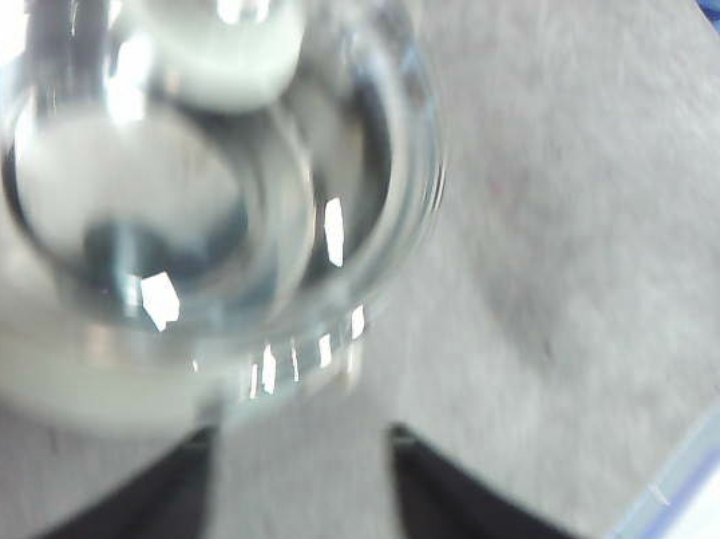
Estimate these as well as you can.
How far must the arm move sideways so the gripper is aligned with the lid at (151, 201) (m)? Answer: left 0.083 metres
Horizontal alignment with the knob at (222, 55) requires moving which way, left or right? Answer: left
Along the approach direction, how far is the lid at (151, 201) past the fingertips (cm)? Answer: about 23.0 centimetres
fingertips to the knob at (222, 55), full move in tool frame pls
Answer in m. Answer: left 0.028 metres; up 0.083 metres; forward 0.120 metres
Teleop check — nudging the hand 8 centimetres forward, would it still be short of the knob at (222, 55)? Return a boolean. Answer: true
